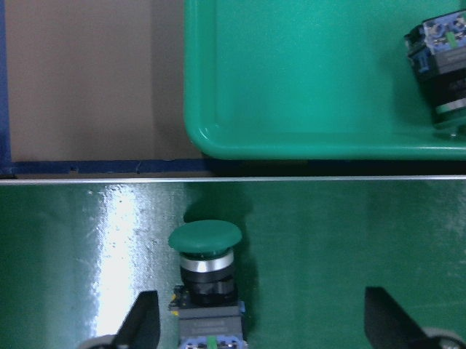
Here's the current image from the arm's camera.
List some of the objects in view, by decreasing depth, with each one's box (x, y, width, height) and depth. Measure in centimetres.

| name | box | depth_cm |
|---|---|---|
| green plastic tray | [185, 0, 281, 159] | 26.0 |
| green push button switch | [169, 220, 73, 34] | 18.1 |

